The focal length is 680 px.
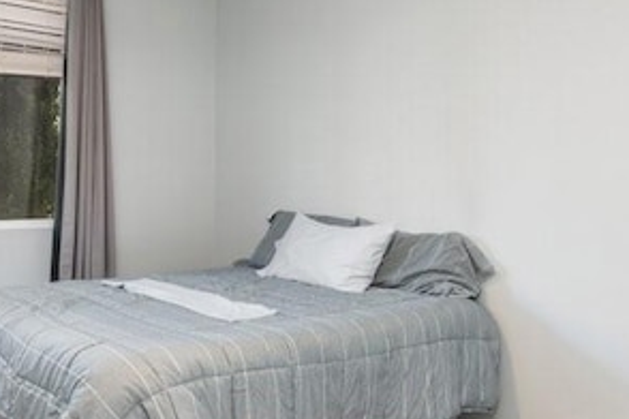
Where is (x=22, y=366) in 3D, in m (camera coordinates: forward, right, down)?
(2.06, -0.94, 0.51)

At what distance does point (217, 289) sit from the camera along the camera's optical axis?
10.2ft

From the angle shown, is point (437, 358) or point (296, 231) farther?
point (296, 231)

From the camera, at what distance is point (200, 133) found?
4.37 metres

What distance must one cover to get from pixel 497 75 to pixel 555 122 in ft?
1.13

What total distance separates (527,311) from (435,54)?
4.14 ft

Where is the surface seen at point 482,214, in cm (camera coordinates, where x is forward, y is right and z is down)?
(327, 74, 2)

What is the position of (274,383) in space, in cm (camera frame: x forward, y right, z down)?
(218, -13, 56)

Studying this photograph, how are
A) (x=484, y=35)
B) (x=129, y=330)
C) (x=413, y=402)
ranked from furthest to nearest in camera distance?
(x=484, y=35) → (x=413, y=402) → (x=129, y=330)

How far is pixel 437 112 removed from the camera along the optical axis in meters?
3.42

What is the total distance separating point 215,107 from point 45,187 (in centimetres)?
132

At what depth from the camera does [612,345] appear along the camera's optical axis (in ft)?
9.55

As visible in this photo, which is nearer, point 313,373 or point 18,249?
point 313,373

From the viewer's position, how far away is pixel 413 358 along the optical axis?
2710 mm

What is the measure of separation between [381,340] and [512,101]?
127 centimetres

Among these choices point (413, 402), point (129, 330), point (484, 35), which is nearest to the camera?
point (129, 330)

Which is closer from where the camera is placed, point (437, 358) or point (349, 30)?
point (437, 358)

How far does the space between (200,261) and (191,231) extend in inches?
8.4

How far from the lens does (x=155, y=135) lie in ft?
13.4

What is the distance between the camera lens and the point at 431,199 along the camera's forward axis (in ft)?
11.3

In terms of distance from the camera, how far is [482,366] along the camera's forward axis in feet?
9.97

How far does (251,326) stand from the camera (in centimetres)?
234

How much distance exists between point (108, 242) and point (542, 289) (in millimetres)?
2193
